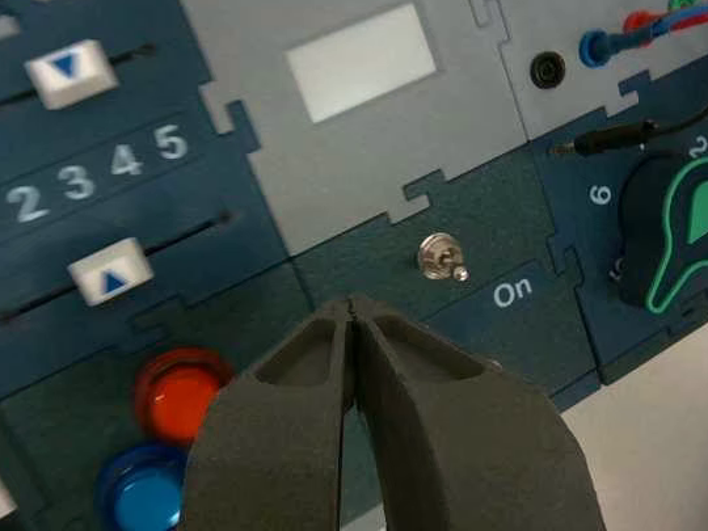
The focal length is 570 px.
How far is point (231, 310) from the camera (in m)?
0.19
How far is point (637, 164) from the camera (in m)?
0.23
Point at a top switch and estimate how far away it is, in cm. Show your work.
Location: (443, 257)
Opposite edges: (443, 232), (443, 279)
Span in pixels = 279 - 232 = 47 px
True span: about 1.7 cm
Distance from the camera = focal length * true span / span in pixels = 570 * 1.7 / 47 = 20.6 cm
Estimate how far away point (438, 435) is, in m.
0.07
